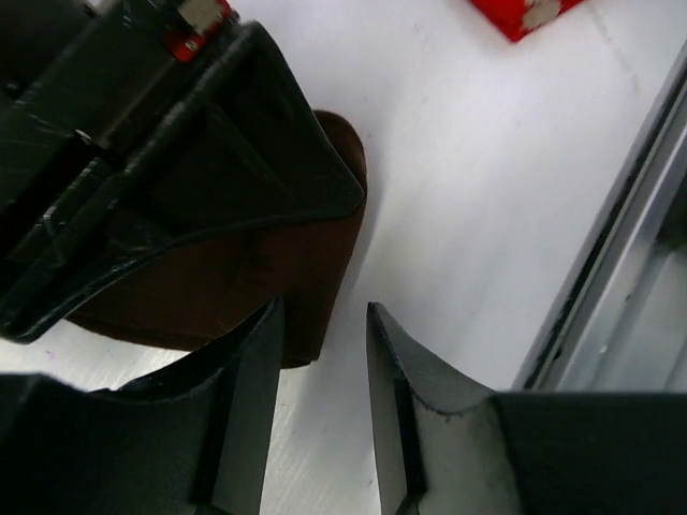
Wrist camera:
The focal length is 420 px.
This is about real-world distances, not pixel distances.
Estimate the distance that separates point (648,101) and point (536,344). 13.1 centimeters
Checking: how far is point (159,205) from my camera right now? 11.8 centimeters
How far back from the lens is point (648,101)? 20.1 centimeters
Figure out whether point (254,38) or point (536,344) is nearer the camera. point (254,38)
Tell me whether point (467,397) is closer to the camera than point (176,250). yes
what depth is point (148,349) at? 18.6 centimeters
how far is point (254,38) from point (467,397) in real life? 10.0 centimeters
